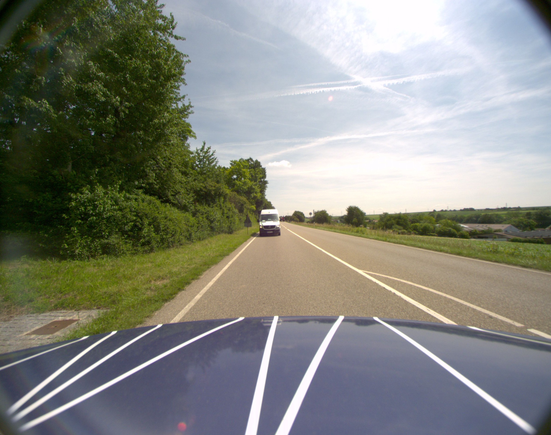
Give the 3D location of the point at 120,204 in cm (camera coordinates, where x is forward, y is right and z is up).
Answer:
(747, -603, 57)

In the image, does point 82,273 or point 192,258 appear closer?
point 82,273

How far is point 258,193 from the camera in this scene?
158 ft

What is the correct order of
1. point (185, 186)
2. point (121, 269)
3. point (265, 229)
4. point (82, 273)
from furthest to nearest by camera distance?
point (265, 229) → point (185, 186) → point (121, 269) → point (82, 273)

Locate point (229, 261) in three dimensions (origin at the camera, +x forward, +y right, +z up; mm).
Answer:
(7807, -1908, -1705)

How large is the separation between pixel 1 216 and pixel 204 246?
26.1ft

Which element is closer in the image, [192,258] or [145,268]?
[145,268]

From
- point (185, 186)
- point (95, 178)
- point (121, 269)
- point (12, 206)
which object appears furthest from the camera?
point (185, 186)

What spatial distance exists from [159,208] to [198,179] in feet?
26.7

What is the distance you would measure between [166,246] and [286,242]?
24.7 feet

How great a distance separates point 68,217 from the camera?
6609 mm

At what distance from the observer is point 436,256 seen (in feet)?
28.2

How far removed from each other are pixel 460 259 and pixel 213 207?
16.2 m

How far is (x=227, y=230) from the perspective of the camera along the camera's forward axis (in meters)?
21.3

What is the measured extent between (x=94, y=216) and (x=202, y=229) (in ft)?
25.4

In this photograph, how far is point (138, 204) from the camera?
29.0ft

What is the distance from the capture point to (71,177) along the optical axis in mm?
6469

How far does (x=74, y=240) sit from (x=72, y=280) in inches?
73.2

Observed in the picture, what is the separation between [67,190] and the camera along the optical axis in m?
6.66

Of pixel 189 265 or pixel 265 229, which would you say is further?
pixel 265 229

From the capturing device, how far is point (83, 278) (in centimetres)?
528

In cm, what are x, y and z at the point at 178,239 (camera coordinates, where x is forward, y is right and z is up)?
(1078, -549, -111)

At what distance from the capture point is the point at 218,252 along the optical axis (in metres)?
9.40
